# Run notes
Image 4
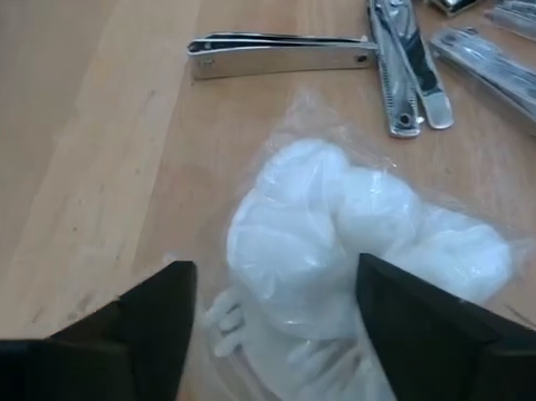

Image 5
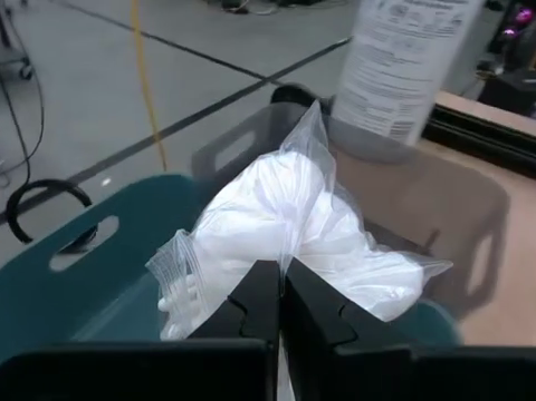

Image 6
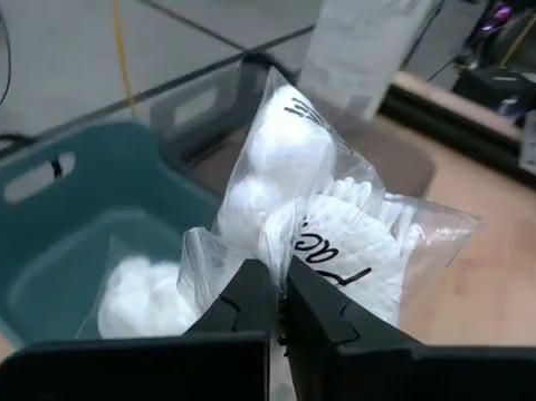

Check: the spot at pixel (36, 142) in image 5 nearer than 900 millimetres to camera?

No

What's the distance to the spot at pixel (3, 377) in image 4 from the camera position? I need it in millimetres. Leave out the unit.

34

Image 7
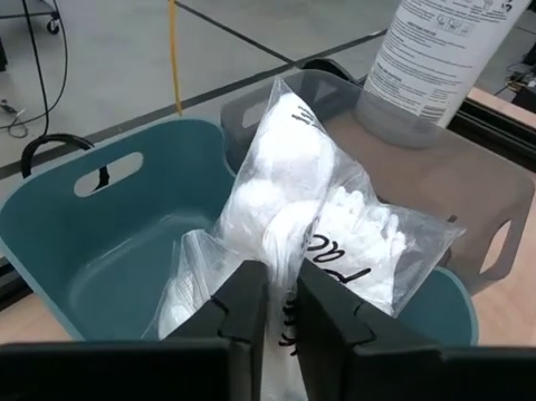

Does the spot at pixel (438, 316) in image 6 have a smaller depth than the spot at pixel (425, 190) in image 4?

No

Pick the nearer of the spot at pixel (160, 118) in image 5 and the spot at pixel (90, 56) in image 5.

spot at pixel (160, 118) in image 5

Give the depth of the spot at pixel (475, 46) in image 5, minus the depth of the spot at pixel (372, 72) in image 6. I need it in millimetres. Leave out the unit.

3142

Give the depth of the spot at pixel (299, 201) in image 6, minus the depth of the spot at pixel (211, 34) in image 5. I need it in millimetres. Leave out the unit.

-3086

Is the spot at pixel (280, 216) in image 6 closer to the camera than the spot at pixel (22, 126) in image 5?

Yes

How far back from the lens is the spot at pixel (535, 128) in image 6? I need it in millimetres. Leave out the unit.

520

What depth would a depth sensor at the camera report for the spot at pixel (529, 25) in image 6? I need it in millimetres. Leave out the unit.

2737

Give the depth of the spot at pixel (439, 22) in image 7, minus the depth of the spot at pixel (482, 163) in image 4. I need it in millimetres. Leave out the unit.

195

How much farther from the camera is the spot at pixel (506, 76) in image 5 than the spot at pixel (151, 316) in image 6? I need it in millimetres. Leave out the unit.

2395

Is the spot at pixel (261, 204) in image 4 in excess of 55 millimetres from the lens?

Yes

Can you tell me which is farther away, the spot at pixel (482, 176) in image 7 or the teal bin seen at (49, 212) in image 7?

spot at pixel (482, 176) in image 7

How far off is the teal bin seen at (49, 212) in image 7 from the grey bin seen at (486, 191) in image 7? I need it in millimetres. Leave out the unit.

287

